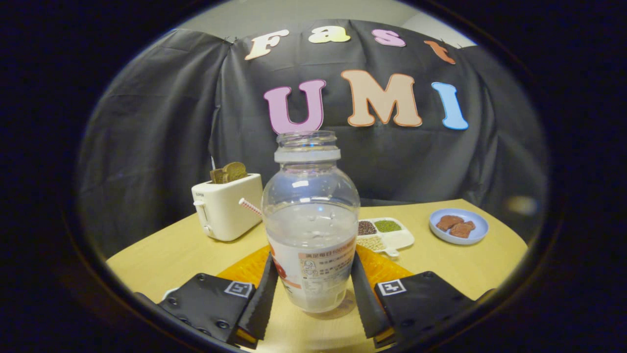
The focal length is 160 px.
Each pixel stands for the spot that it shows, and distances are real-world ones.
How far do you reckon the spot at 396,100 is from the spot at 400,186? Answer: about 41.4 centimeters
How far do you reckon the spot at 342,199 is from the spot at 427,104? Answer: about 72.7 centimeters
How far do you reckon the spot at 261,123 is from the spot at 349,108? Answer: about 40.9 centimeters
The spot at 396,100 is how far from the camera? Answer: about 52.1 centimeters
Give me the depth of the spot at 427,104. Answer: about 48.9 centimeters
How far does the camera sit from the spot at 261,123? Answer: about 68.2 centimeters
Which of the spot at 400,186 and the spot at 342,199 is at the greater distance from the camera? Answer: the spot at 400,186
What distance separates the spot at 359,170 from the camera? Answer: about 63.1 centimeters
